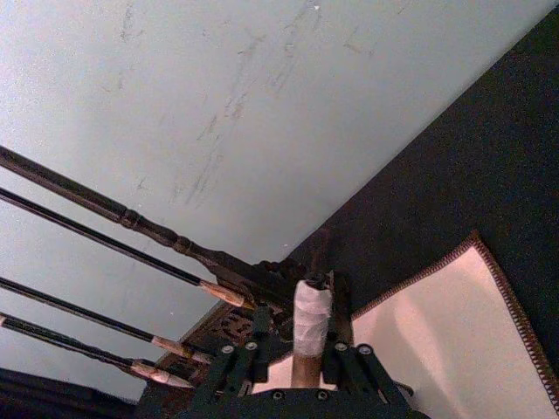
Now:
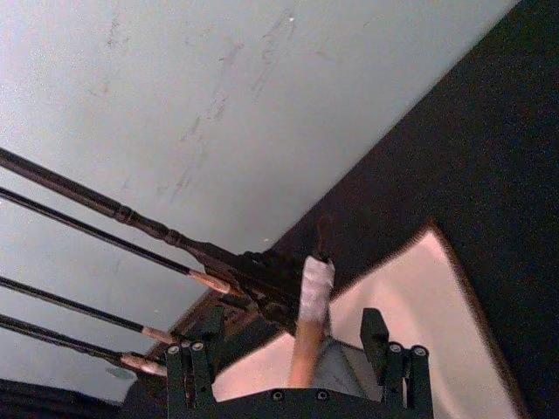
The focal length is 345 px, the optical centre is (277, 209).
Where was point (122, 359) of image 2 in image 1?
[132, 367]
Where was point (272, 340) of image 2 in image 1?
[289, 356]
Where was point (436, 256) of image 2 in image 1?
[478, 276]
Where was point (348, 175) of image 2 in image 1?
[374, 180]
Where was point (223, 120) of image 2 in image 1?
[241, 119]
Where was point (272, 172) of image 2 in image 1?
[292, 174]
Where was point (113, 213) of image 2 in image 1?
[118, 217]
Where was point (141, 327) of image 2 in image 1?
[150, 337]
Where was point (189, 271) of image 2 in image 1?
[199, 281]
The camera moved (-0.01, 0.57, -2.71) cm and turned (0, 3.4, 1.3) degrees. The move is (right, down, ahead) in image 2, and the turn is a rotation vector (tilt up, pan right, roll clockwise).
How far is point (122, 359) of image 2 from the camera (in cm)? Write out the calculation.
In image 1: (132, 367)
Lens distortion: small
With the camera's turn undone = (132, 367) rotated by (0, -3.4, -1.3) degrees = (111, 375)
Shift in y = 375 - 359 = 16 px
Pixels from centre = 375 - 209 = 166 px
Depth = (focal length × move down - pixels from centre × move ahead) / shift = (345 × 0.57 - 166 × (-2.71)) / 16 = (196.65 - (-449.86)) / 16 = 646.51 / 16 = 40.4 cm
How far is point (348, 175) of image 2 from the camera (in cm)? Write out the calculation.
In image 1: (374, 180)
Lens distortion: small
With the camera's turn undone = (374, 180) rotated by (0, -3.4, -1.3) degrees = (352, 178)
Shift in x = 352 - 348 = 4 px, too small to triangulate
Estimated depth ≈ 40.9 cm
